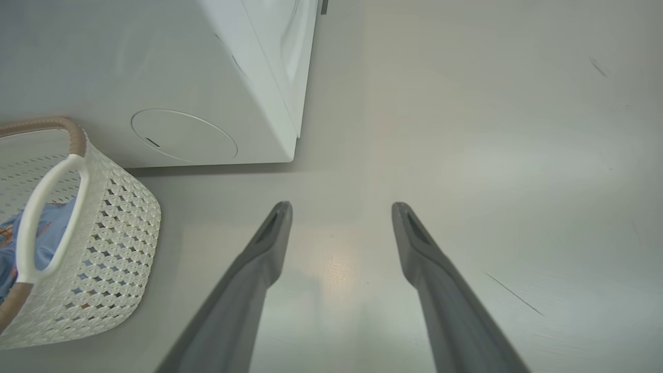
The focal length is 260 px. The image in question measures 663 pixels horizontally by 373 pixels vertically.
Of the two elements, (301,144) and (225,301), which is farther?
(301,144)

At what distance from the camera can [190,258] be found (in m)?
0.304

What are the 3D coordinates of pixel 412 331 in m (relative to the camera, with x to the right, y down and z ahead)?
(0.081, 0.127, 0.248)

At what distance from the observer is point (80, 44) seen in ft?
0.601

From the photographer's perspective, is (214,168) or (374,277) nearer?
(374,277)

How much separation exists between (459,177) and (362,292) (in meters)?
0.178

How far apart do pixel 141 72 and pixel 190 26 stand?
0.075m

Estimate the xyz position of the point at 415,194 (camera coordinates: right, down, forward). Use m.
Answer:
(0.101, -0.012, 0.304)

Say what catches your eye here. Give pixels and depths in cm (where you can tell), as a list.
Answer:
- basket (119, 217)
- washing machine (156, 68): 20.4 cm

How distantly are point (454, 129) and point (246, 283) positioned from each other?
342 millimetres

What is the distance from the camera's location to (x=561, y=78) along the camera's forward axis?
0.345m

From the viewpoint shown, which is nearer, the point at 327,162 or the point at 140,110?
the point at 140,110

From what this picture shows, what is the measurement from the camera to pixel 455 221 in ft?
0.934

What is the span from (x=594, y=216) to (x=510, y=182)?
0.094 metres

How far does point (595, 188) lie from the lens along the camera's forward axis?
0.279 m

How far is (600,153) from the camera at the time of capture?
295mm

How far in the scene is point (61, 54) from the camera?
0.190 meters

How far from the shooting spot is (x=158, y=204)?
32.9cm
